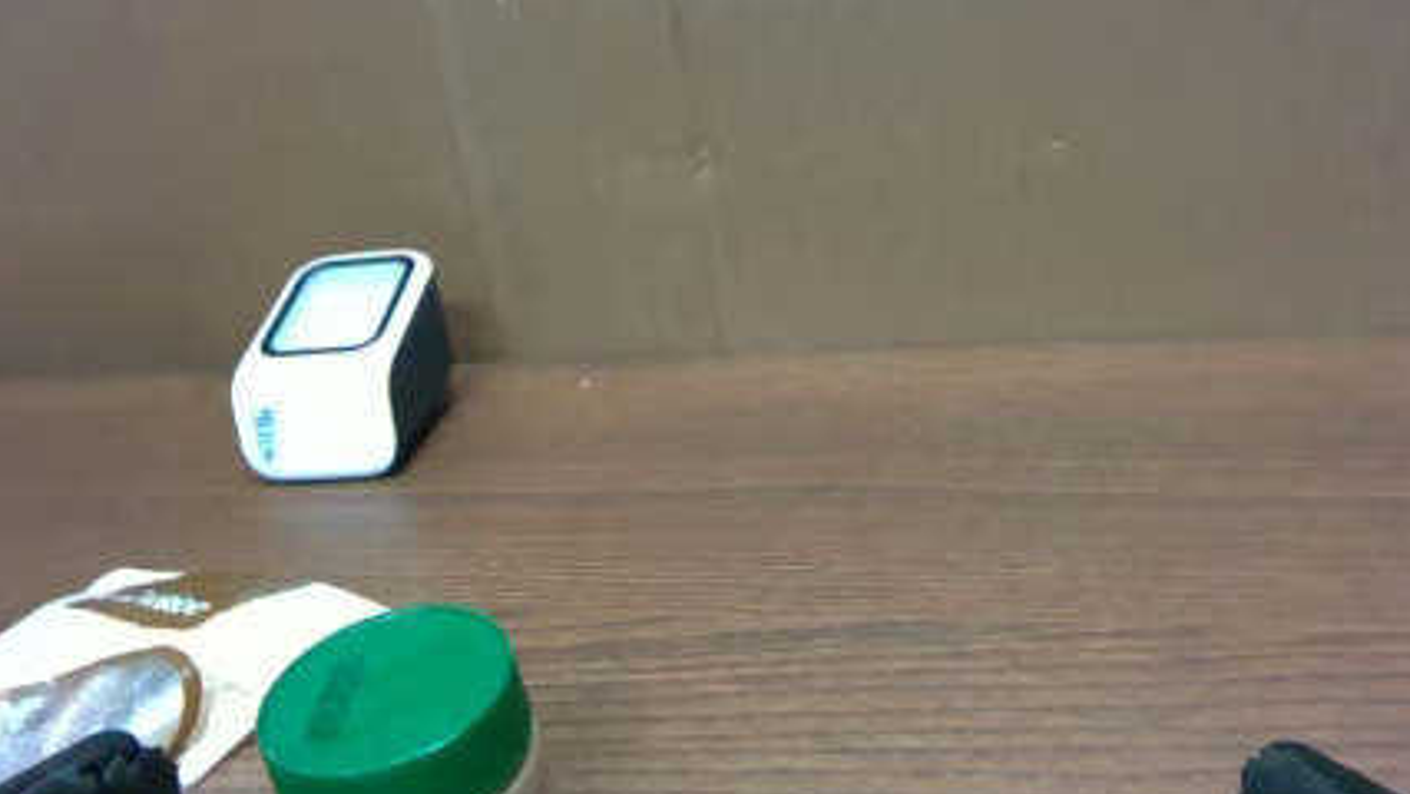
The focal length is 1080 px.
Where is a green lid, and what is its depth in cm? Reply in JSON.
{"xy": [392, 719], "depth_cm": 26.3}
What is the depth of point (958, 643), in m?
0.391
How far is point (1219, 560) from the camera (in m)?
0.414
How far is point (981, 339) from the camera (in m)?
0.624
